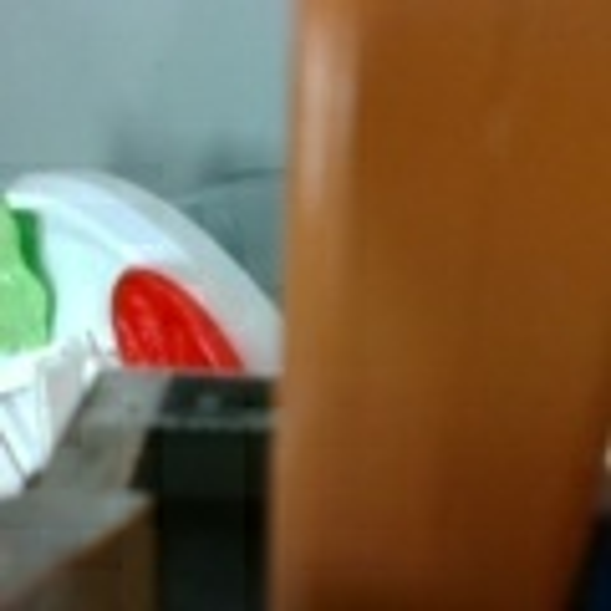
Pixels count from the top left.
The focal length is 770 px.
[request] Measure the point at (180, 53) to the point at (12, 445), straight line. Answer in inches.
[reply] 6.4 in
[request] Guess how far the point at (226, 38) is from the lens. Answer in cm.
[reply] 28.7 cm
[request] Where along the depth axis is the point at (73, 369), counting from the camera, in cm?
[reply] 22.3 cm
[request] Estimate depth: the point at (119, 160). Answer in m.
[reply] 0.350 m
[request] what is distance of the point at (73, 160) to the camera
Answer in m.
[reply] 0.377 m
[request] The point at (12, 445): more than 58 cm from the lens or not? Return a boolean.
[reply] False
